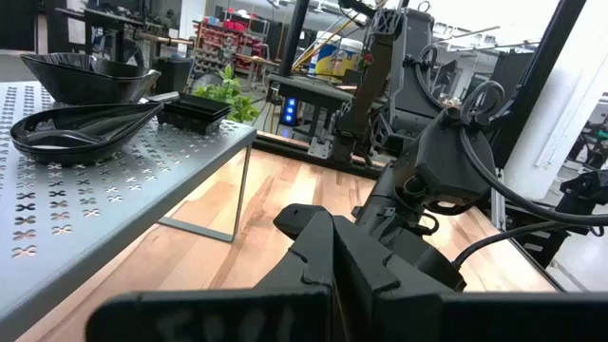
(1) Guess how far the spot at (230, 207) is from the lens.
Solution: 49 centimetres
(2) What's the range from the camera to the spot at (389, 53)?
Solution: 54 centimetres
(3) the depth at the spot at (329, 47)?
Solution: 139 centimetres
(4) At what distance from the camera does the spot at (476, 240) appear?
Solution: 59 centimetres
(5) Please report the distance between the lens and the spot at (272, 195).
Solution: 56 centimetres
(6) Which of the spot at (482, 121) and the spot at (324, 264) is at the front, depth-wise?
Solution: The spot at (324, 264)
